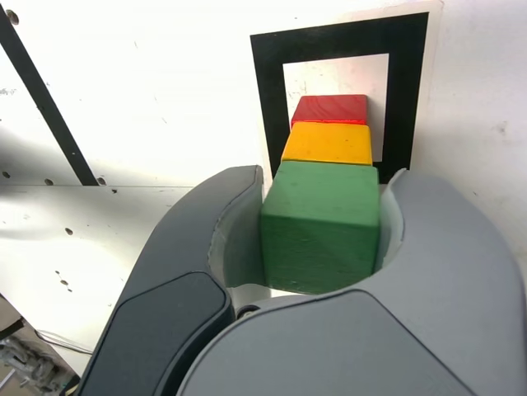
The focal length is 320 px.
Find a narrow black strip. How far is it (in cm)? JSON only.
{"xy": [41, 108], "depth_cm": 26.3}
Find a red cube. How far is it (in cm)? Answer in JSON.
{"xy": [331, 110], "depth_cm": 17.9}
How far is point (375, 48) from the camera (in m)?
0.181
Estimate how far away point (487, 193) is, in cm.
21.5
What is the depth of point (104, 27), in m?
0.211
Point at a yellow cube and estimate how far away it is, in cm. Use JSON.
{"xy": [328, 142], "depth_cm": 14.5}
